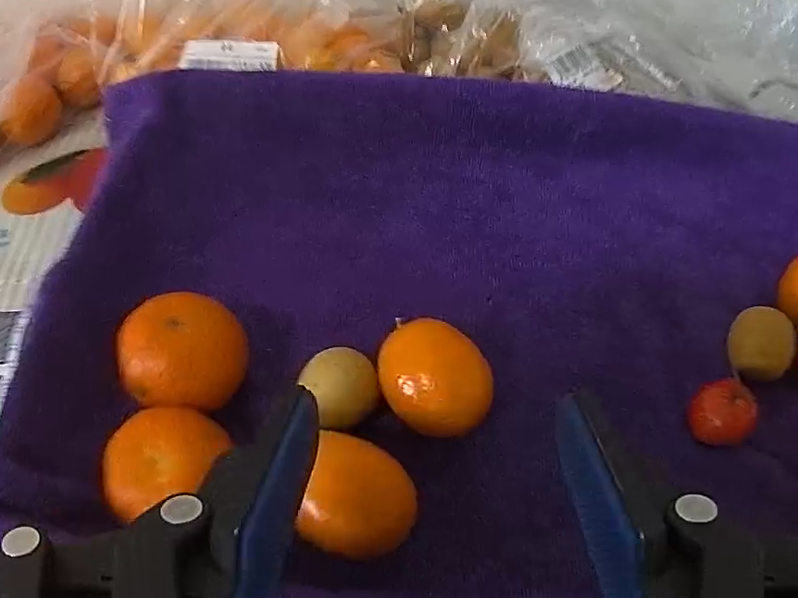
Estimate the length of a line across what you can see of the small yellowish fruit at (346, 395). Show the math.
Physical size ≈ 2.3 cm
Edge pixels: (323, 350), (360, 422)
Size in pixels = √((360 − 323)² + (422 − 350)²) = 81 px
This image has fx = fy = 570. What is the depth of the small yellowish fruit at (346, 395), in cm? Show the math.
Depth = focal length × physical size ÷ size in pixels = 570 × 2.3 ÷ 81 = 16.2 cm
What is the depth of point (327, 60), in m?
0.26
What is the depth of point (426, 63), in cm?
27.6
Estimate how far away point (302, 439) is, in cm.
9.7
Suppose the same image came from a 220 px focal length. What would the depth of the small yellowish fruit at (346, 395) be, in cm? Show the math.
Depth = focal length × physical size ÷ size in pixels = 220 × 2.3 ÷ 81 = 6.2 cm
